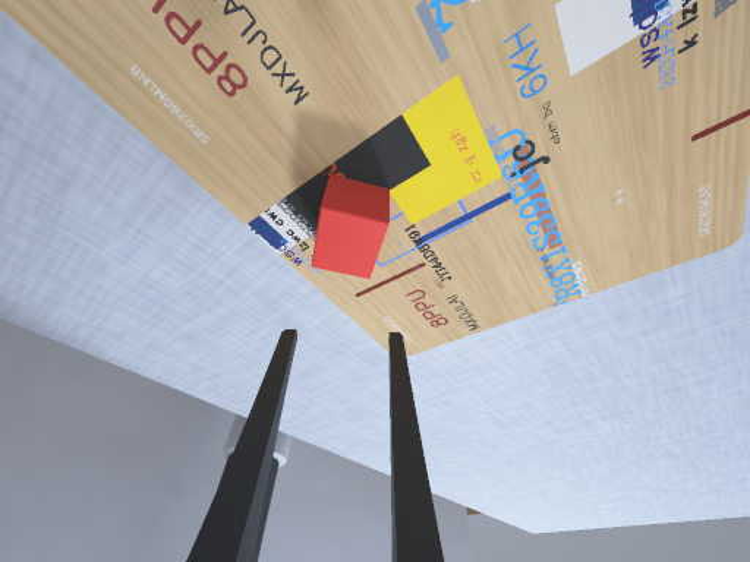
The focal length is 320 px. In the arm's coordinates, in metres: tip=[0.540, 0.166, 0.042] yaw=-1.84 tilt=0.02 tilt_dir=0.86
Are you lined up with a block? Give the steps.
Block: at (350, 227)
Where the gripper would land: (353, 249)
Offset right in the picture ≈ -0.002 m
Offset up in the picture ≈ 0.014 m
Picture right, in the arm's axes = (cos(yaw), sin(yaw)) = (cos(-1.84), sin(-1.84)) = (-0.266, -0.964)
Picture up, in the arm's axes = (-sin(yaw), cos(yaw)) = (0.964, -0.266)
Move = offset right × picture right + offset up × picture up = -0.002 × (-0.266, -0.964) + 0.014 × (0.964, -0.266) = (0.014, -0.002) m
New position = tip + move = (0.540, 0.166) + (0.014, -0.002) = (0.554, 0.164) m
Distance to move = √(0.014² + (-0.002)²) = 0.014 m
Lined up (within 0.02 m)? 0.014 < 0.02, so yes
